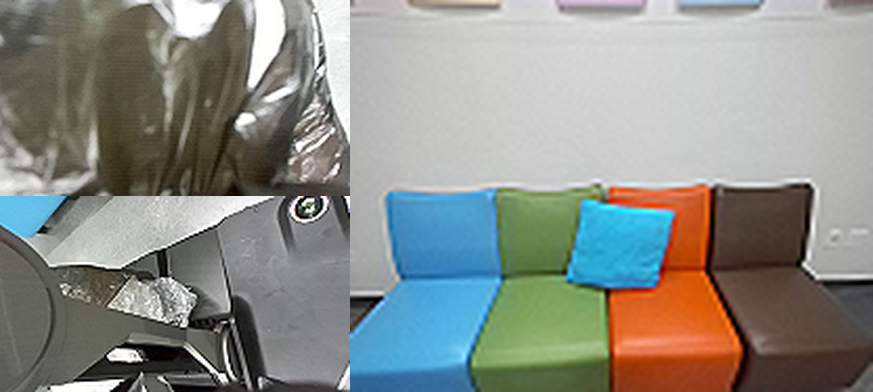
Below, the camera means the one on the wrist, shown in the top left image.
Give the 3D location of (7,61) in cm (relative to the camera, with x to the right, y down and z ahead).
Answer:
(-7.6, -1.7, 8.5)

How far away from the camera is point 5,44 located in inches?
3.56

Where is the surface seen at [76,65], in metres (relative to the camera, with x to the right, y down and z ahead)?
(-0.054, -0.018, 0.104)

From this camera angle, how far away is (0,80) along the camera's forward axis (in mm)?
84

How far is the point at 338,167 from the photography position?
0.491 ft

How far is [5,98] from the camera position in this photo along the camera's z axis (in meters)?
0.084

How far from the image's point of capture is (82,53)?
0.107 metres

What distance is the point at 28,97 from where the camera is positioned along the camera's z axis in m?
0.089

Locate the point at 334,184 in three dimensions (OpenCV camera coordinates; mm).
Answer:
(122, 66, 145)

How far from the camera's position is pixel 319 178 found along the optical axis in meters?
0.146

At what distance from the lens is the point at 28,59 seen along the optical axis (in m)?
0.091

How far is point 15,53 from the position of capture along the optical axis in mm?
89
